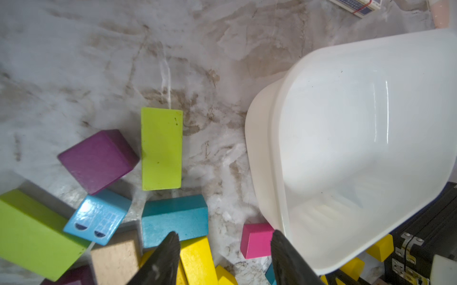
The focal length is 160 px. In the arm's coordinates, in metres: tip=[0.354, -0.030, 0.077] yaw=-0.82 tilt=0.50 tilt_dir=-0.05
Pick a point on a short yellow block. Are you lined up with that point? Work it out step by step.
Short yellow block: at (380, 250)
Where the gripper would land: (207, 206)
Offset right in the picture ≈ 0.237 m
Offset up in the picture ≈ -0.098 m
Picture right, in the arm's axes = (cos(yaw), sin(yaw)) = (cos(-0.82), sin(-0.82)) = (0.682, -0.731)
Picture up, in the arm's axes = (-sin(yaw), cos(yaw)) = (0.731, 0.682)
Move = offset right × picture right + offset up × picture up = 0.237 × (0.682, -0.731) + (-0.098) × (0.731, 0.682) = (0.090, -0.240) m
New position = tip + move = (0.354, -0.030) + (0.090, -0.240) = (0.444, -0.270) m
Length of the move = √(0.090² + (-0.240)²) = 0.256 m
Lined up (within 0.02 m)? 0.256 ≥ 0.02, so no
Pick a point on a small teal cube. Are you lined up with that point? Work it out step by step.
Small teal cube: at (96, 220)
Where the gripper would land: (207, 206)
Offset right in the picture ≈ -0.079 m
Offset up in the picture ≈ 0.002 m
Picture right, in the arm's axes = (cos(yaw), sin(yaw)) = (cos(-0.82), sin(-0.82)) = (0.682, -0.731)
Picture up, in the arm's axes = (-sin(yaw), cos(yaw)) = (0.731, 0.682)
Move = offset right × picture right + offset up × picture up = -0.079 × (0.682, -0.731) + 0.002 × (0.731, 0.682) = (-0.052, 0.059) m
New position = tip + move = (0.354, -0.030) + (-0.052, 0.059) = (0.302, 0.029) m
Length of the move = √((-0.052)² + 0.059²) = 0.079 m
Lined up (within 0.02 m)? 0.079 ≥ 0.02, so no
